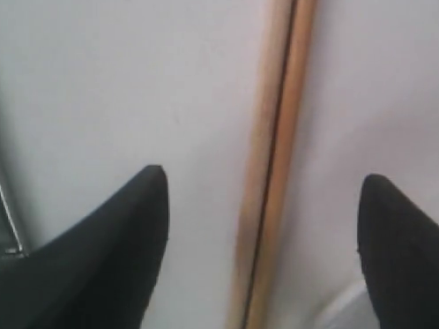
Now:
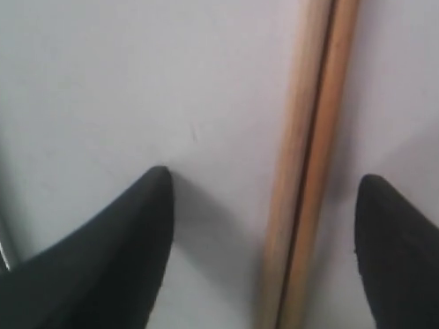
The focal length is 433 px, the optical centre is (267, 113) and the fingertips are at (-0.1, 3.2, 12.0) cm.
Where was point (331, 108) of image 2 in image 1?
[294, 97]
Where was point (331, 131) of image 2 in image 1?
[294, 116]
